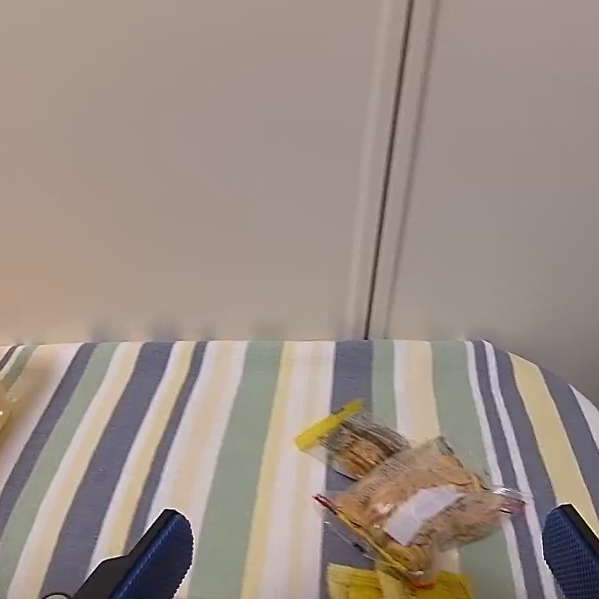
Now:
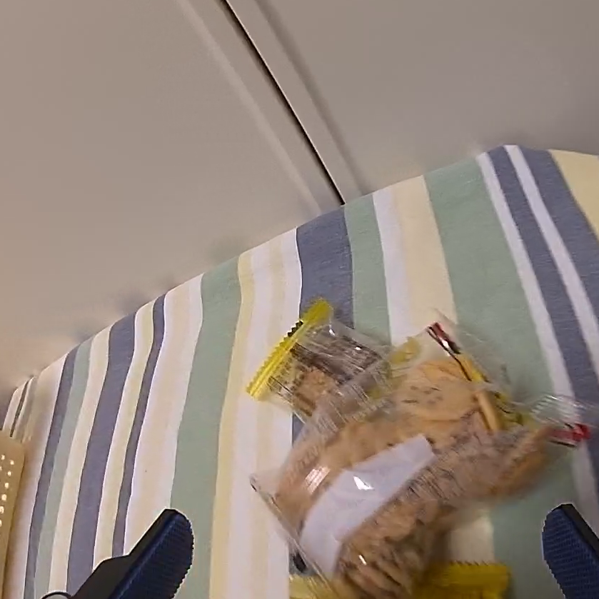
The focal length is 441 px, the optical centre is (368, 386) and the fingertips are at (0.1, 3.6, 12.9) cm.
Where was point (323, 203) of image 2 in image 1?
[355, 332]
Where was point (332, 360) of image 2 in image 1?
[379, 438]
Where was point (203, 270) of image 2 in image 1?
[247, 338]
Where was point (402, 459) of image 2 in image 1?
[439, 497]
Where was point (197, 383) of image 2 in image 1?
[237, 423]
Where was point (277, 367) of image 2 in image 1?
[327, 430]
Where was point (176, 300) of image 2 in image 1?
[219, 353]
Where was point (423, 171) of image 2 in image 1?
[428, 338]
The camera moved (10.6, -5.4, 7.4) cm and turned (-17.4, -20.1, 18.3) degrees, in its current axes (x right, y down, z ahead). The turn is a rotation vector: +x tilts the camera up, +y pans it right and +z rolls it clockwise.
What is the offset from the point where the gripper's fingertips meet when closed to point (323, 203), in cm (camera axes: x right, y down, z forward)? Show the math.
Match in image 1: (355, 332)
Lens distortion: significant, but it mostly cancels in the depth
Corrected for the turn = (355, 332) rotated by (17.4, 20.1, -18.3) degrees = (476, 162)
Parallax in x = 476 - 323 = 153 px
Pixels from centre = 476 - 368 = 108 px
Depth = (focal length * move right - pixels from centre * move ahead) / parallax = (441 * 10.6 - 108 * 7.4) / 153 = (4674.6 - 799.2) / 153 = 3875.4 / 153 = 25.3 cm
Right of the camera: about -2.8 cm
Down from the camera: about -11.2 cm
From the fingertips = (right, down, depth) - fingertips = (-2.8, -11.2, 25.3) - (0.1, 3.6, 12.9) = (-2.9, -14.8, 12.4) cm
Would closing now pinch that exact spot? no
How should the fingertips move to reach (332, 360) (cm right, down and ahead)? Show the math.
Match in image 1: (379, 438)
Lens distortion: small
Corrected for the turn = (379, 438) rotated by (17.4, 20.1, -18.3) degrees = (537, 269)
Parallax in x = 537 - 332 = 205 px
Pixels from centre = 537 - 368 = 169 px
Depth = (focal length * move right - pixels from centre * move ahead) / parallax = (441 * 10.6 - 169 * 7.4) / 205 = (4674.6 - 1250.6) / 205 = 3424 / 205 = 16.7 cm
Right of the camera = (x - centre x) * depth / focal length = (332 - 368) * 16.7 / 441 = -1.4 cm
Down from the camera = (y - centre y) * depth / focal length = (360 - 386) * 16.7 / 441 = -1.0 cm
From the fingertips = (right, down, depth) - fingertips = (-1.4, -1.0, 16.7) - (0.1, 3.6, 12.9) = (-1.5, -4.6, 3.8) cm
Would closing now pinch that exact spot? no
